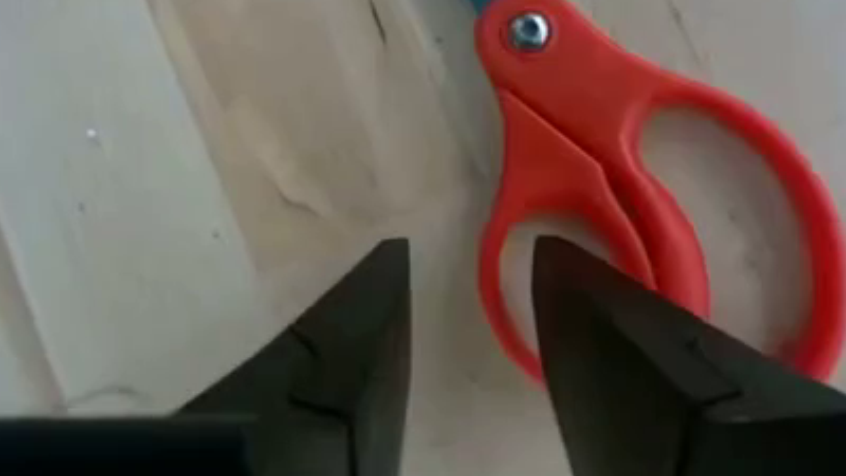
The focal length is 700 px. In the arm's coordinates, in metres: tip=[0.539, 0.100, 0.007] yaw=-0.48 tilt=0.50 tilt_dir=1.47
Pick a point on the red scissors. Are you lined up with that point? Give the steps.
Red scissors: pixel (633, 185)
Going straight down, the gripper lands at: (491, 276)
Gap right in the picture ≈ 0.023 m
Gap up in the picture ≈ 0.016 m
Picture right, in the arm's axes = (cos(yaw), sin(yaw)) = (cos(-0.48), sin(-0.48)) = (0.887, -0.462)
Picture up, in the arm's axes = (-sin(yaw), cos(yaw)) = (0.462, 0.887)
Move = gap right × picture right + gap up × picture up = 0.023 × (0.887, -0.462) + 0.016 × (0.462, 0.887) = (0.028, 0.004) m
Target = tip + move = (0.539, 0.100) + (0.028, 0.004) = (0.567, 0.104) m
Distance to move = √(0.028² + 0.004²) = 0.028 m
Lined up (within 0.02 m)? 0.028 ≥ 0.02, so no
